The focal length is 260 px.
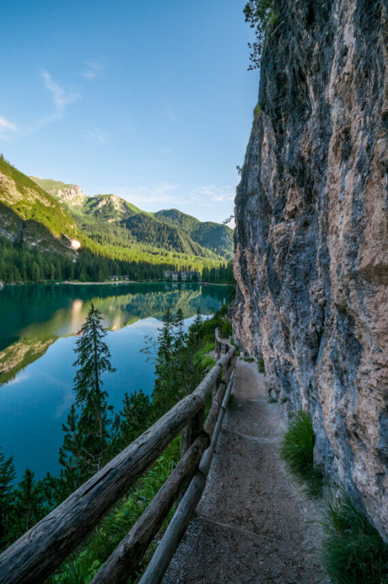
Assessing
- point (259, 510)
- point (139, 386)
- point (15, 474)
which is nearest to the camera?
point (259, 510)

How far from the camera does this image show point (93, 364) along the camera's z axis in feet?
56.4

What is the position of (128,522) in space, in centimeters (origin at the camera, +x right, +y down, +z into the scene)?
(-96, 341, 380)

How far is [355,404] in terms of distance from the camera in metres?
2.95

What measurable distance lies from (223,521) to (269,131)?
9966 millimetres

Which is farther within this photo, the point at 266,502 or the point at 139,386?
the point at 139,386

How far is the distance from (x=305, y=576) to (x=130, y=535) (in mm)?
1946

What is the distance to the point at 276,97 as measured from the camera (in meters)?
6.18

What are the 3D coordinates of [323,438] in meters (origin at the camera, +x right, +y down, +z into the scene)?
(2.01, 2.27, 3.99)

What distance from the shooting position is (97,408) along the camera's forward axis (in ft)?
47.5

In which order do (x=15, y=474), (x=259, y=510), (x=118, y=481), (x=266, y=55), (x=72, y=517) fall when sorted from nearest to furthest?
(x=72, y=517)
(x=118, y=481)
(x=259, y=510)
(x=266, y=55)
(x=15, y=474)

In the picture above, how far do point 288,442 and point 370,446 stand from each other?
8.11ft

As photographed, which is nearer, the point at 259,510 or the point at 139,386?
the point at 259,510

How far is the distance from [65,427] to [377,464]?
38.6 feet

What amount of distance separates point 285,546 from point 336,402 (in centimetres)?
177

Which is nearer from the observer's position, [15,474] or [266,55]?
[266,55]

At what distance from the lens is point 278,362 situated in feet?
25.0

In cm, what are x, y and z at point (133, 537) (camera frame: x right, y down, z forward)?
(-50, 205, 215)

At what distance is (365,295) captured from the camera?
2.65 meters

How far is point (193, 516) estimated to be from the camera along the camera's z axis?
3.41 metres

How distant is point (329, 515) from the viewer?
3.07m

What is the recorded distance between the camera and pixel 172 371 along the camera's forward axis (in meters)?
14.1

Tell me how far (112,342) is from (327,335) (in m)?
36.0
